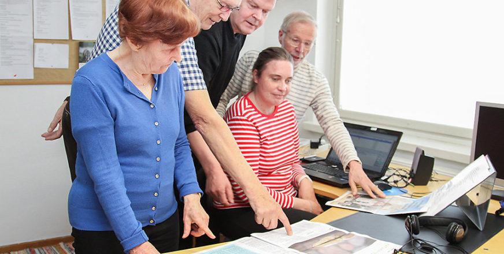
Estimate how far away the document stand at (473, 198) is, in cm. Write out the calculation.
Opposite edges: (456, 205), (496, 173)
True span ≈ 18.1 cm
Apparent span = √((496 - 456)² + (205 - 173)²) = 51 px
Focal length ≈ 420 px
Distance from the camera = focal length · true span / apparent span = 420 · 18.1 / 51 = 149.1 cm
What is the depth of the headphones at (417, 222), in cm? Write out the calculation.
Opposite edges: (404, 221), (466, 233)
True span ≈ 20.6 cm
Apparent span = √((466 - 404)² + (233 - 221)²) = 63 px
Distance from the camera = focal length · true span / apparent span = 420 · 20.6 / 63 = 137.3 cm
